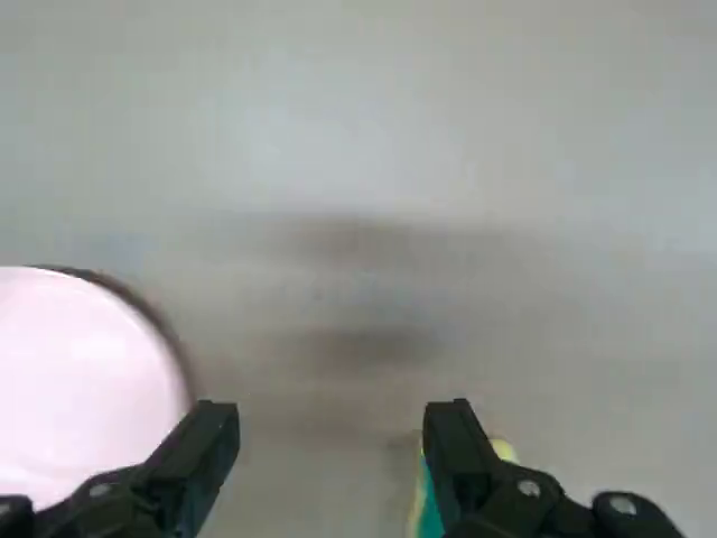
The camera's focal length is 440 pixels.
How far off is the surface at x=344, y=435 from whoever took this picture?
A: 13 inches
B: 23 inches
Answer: A
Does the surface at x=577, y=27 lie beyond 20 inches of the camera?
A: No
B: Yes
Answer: A
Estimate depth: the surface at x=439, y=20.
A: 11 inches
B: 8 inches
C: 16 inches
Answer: A
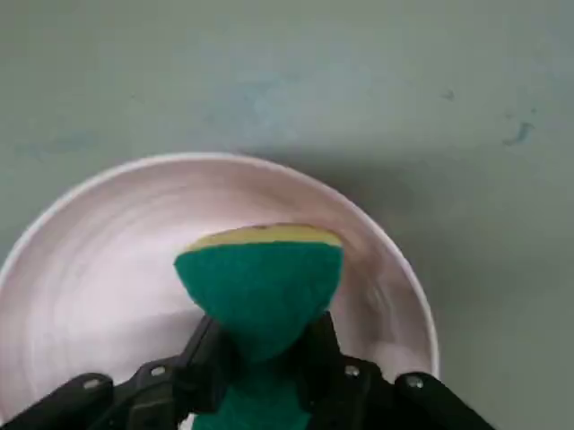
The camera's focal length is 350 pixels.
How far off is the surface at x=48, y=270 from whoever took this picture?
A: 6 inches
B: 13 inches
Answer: A
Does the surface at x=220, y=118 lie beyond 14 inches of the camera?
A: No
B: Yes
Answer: A
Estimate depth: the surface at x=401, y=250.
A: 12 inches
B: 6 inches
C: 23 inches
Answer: B
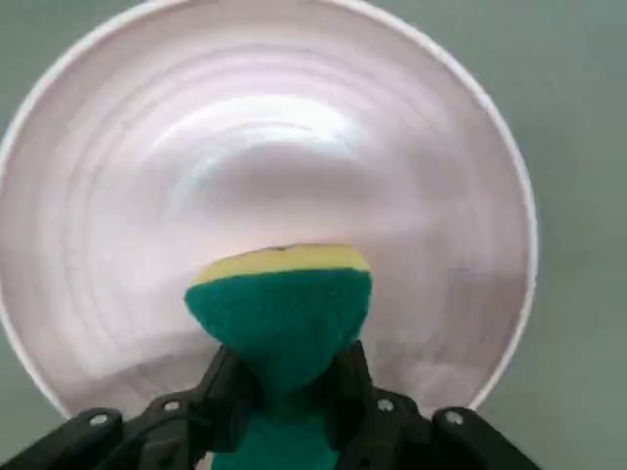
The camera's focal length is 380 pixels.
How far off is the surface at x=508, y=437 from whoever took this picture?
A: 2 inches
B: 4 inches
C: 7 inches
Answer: C
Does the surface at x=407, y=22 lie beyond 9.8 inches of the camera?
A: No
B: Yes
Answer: A
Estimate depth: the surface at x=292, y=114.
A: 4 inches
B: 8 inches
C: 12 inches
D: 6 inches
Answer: D
